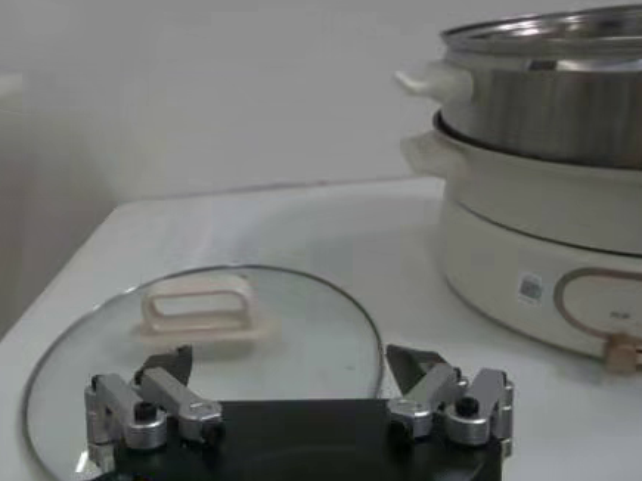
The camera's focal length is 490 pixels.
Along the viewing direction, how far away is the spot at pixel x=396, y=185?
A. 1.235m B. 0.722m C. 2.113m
B
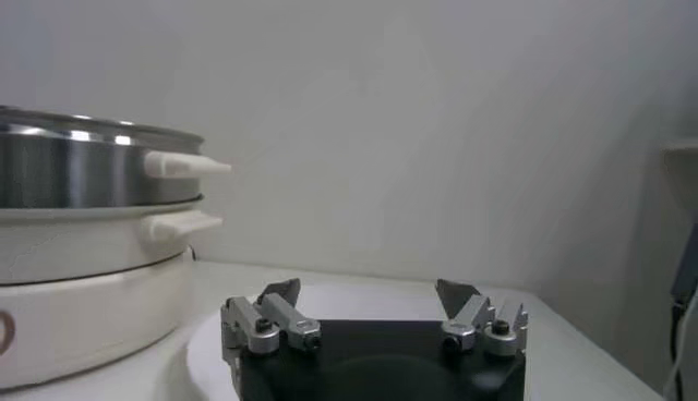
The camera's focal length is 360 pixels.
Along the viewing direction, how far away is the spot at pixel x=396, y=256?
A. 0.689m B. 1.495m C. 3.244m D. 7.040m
A
